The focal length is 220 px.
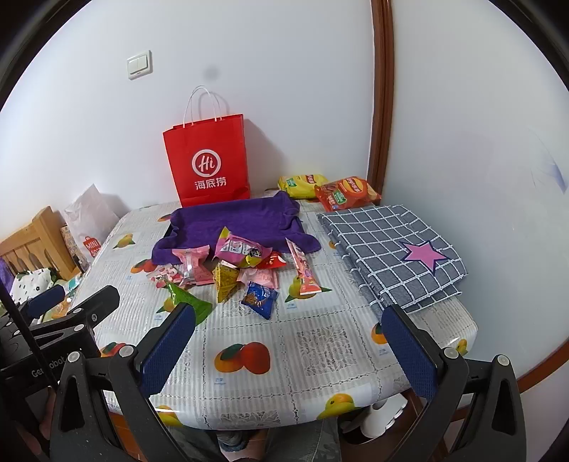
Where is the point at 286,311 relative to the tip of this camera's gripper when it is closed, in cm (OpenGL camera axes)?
(-0.5, -7.9, -22.7)

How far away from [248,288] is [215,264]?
0.399 ft

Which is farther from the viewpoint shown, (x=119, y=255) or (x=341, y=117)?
(x=341, y=117)

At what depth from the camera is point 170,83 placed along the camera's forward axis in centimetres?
47.1

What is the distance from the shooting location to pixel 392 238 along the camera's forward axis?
1.554 feet

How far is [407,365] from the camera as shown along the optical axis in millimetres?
76

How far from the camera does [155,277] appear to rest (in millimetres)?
393

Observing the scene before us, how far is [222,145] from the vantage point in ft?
1.78

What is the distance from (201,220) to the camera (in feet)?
1.96

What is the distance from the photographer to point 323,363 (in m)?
0.28

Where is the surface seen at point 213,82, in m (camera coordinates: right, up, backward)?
(-0.229, 0.486, -0.509)

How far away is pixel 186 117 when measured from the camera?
0.56 m

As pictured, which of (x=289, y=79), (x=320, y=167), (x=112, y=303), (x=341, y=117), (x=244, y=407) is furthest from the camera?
(x=320, y=167)

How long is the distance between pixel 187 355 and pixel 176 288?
0.11 meters

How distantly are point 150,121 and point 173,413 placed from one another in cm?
77.0

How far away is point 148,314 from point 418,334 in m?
0.42

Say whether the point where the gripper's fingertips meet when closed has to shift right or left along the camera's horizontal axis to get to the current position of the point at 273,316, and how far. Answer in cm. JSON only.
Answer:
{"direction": "left", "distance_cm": 2.7}

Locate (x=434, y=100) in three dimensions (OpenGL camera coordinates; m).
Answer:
(0.397, 0.388, -0.407)

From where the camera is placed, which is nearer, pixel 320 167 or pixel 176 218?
pixel 176 218

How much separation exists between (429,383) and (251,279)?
35.8 centimetres

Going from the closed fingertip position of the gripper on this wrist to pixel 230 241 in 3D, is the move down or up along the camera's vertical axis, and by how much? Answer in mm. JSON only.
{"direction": "up", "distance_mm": 38}

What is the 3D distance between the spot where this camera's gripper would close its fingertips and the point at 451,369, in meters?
0.10

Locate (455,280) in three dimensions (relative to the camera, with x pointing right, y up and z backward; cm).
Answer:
(34.4, -8.0, -35.3)

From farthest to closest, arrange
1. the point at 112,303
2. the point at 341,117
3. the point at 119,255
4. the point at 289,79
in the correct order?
the point at 341,117
the point at 289,79
the point at 119,255
the point at 112,303

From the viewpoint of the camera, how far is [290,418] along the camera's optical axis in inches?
8.69

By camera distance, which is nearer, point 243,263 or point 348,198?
point 243,263

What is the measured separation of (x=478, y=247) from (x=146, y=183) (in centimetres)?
104.2
